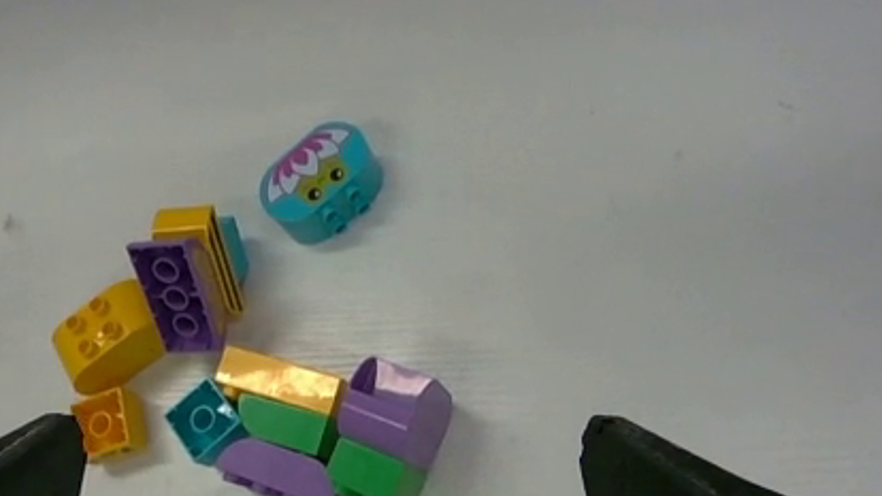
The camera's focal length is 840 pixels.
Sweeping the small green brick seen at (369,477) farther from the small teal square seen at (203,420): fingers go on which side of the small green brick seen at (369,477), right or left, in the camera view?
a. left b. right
a
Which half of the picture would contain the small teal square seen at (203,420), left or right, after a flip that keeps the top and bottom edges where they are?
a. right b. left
a
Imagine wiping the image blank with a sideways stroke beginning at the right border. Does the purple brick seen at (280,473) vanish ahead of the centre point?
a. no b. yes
a
